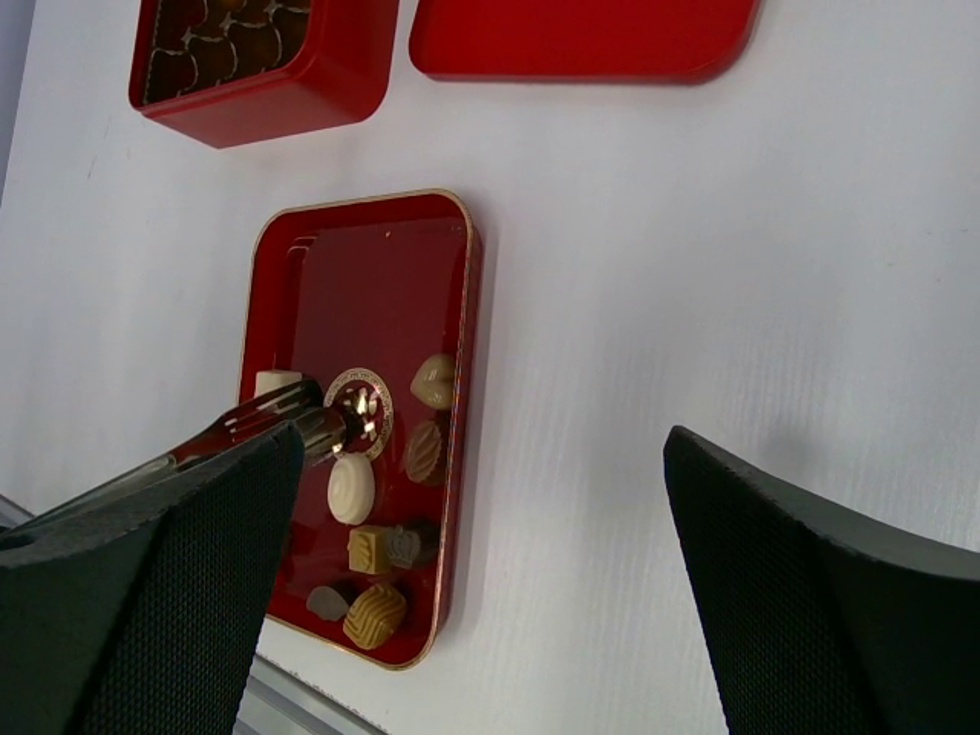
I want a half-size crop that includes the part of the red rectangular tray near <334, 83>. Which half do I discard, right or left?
right
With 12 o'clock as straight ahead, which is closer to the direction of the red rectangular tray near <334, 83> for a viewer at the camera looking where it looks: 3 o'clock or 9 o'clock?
9 o'clock
